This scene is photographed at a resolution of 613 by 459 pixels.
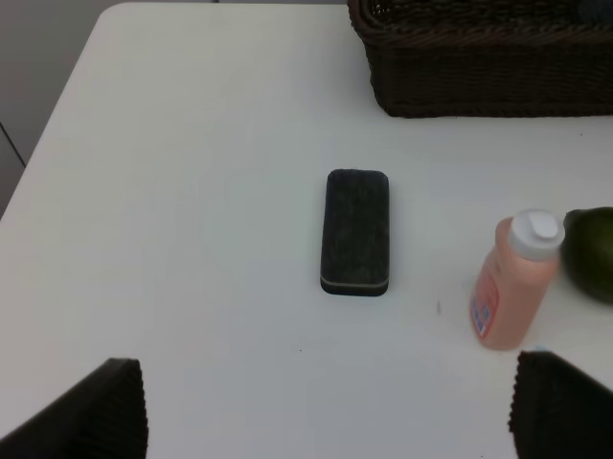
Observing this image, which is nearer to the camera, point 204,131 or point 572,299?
point 572,299

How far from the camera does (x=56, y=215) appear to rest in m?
0.41

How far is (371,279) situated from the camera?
35.7 cm

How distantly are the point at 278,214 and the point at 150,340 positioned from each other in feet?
0.39

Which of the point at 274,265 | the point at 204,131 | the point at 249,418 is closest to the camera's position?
the point at 249,418

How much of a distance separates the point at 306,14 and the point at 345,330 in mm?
322

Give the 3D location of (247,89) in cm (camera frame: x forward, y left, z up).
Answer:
(48.4, 4.8, 11.4)

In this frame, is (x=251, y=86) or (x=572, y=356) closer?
(x=572, y=356)

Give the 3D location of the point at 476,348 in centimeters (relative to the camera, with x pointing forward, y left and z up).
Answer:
(34.0, -9.9, -7.1)

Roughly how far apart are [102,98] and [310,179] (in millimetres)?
196

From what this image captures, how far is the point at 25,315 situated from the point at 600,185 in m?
0.39

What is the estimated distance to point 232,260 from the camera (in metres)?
0.38

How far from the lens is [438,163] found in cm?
42.7

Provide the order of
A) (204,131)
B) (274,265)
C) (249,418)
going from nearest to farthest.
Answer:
(249,418) → (274,265) → (204,131)

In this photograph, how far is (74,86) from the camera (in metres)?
0.50

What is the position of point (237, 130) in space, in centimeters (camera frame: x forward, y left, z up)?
(45.6, 5.3, 7.5)

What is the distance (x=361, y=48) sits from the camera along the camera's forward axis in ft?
1.68

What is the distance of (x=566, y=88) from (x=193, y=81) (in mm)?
292

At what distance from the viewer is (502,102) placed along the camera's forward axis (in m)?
0.44

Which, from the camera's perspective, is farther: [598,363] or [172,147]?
[172,147]

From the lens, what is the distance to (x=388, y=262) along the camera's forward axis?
364 millimetres

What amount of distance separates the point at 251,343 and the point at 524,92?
27.0cm

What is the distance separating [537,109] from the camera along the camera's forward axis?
0.45 m
